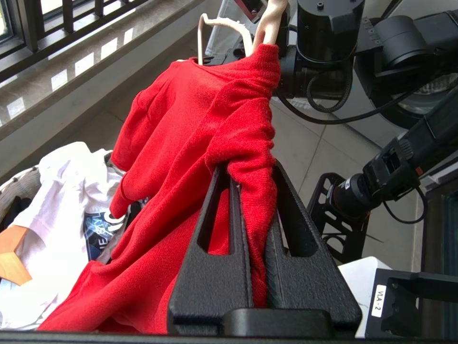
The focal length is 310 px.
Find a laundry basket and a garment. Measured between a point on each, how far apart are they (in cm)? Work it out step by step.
Laundry basket: pixel (23, 185), depth: about 65.4 cm
Garment: pixel (78, 180), depth: about 65.9 cm
Difference in the image plane: about 11.7 cm
Depth difference = 65.9 - 65.4 = 0.5 cm
Total distance = sqrt(difference in the image plane^2 + depth difference^2) = sqrt(11.7^2 + 0.5^2) = 11.7 cm
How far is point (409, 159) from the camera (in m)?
0.518
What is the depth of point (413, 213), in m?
1.564
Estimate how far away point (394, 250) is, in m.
1.388
